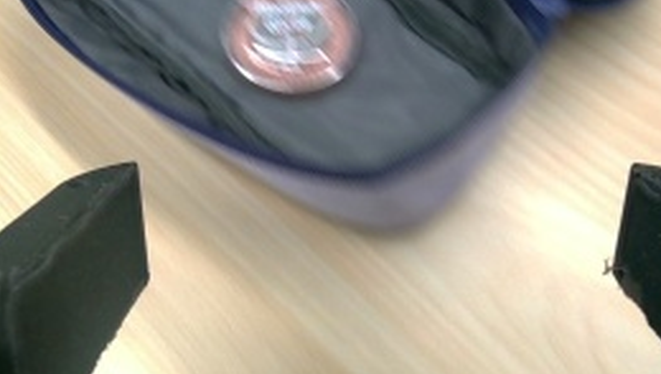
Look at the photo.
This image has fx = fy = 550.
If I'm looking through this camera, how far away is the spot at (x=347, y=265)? 0.193 m
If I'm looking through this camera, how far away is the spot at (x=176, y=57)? 0.221 m
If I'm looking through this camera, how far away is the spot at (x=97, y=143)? 0.212 m
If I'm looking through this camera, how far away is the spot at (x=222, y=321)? 0.185 m
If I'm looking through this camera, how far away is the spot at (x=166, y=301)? 0.188 m
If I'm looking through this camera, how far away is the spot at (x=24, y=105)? 0.219 m
